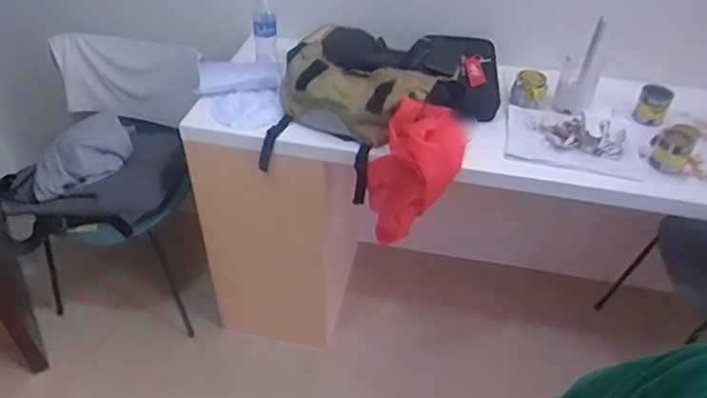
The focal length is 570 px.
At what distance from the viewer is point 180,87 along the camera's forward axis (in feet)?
5.932

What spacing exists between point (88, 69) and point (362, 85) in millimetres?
912

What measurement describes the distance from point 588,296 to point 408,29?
1082 millimetres

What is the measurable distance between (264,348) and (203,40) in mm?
1092

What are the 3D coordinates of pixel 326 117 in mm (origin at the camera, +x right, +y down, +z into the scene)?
(-61, -186, 1311)

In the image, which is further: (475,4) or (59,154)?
(59,154)

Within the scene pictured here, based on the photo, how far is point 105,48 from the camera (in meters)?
1.707

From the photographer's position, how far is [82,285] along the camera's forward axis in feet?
6.142

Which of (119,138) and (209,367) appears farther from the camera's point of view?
(209,367)

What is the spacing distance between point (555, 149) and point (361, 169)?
432 mm

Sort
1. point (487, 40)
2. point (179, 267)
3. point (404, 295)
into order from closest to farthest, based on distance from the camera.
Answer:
point (487, 40)
point (179, 267)
point (404, 295)

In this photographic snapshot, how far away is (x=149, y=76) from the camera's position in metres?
1.778

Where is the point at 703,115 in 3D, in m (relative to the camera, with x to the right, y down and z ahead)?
(0.876, -0.208, 1.437)

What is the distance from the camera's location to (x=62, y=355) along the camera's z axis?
175.4 centimetres

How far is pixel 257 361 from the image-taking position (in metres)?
1.930

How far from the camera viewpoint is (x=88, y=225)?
1.553 metres

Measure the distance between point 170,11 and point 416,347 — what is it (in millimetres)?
1411

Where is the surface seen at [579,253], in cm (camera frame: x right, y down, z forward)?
(73.9, 17.8, 187.1)

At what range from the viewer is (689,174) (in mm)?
1222

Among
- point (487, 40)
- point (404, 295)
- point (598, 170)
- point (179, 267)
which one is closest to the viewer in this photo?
point (598, 170)

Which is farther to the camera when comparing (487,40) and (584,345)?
(584,345)

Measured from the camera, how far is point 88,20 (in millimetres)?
2028

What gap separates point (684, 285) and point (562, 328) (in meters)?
0.555
